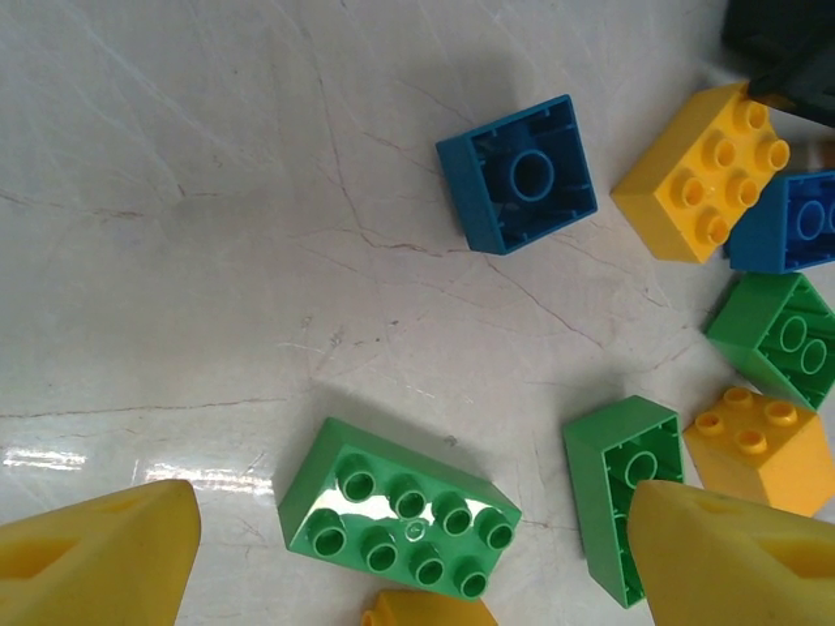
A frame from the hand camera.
Query: For someone facing the lens head-on, which arm, left or right, would have to reach across their body to touch the yellow brick at x=714, y=157?
Result: right
Query: With x set to the yellow brick at x=714, y=157's center column, would img[:, x:] contain the green brick at x=369, y=505's center?
Result: no
Query: In the camera image, is it false that the larger blue brick at x=517, y=170 isn't on the green brick at x=369, y=505's right?
Result: yes
Query: With a gradient filter shading the lower part of the frame, which of the larger blue brick at x=517, y=170 or the green brick at x=369, y=505 receives heavier shading?
Result: the green brick
Query: In standard image coordinates, where y grows downward, which of the green brick at x=369, y=505 or the yellow brick at x=714, y=157 has the smaller y value?
Result: the yellow brick
